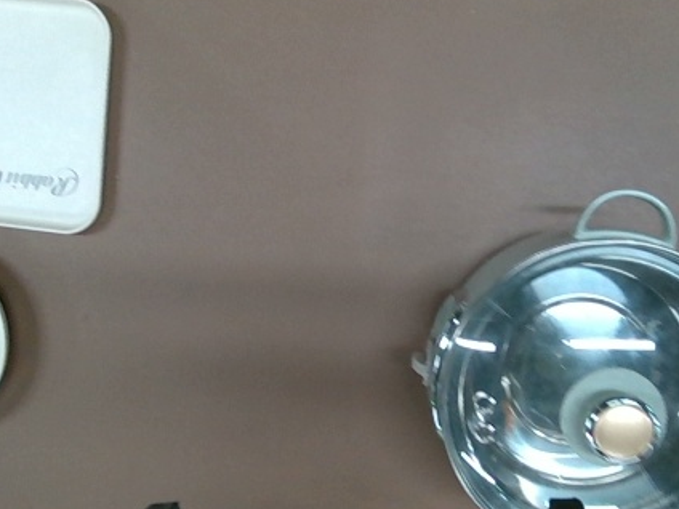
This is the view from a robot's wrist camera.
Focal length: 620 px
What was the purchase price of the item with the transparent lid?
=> The price cannot be determined from the photo.
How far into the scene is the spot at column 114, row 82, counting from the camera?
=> 0.619 m.
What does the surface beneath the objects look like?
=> The objects rest on a plain, smooth brown surface.
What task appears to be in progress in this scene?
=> No task is clearly under way.
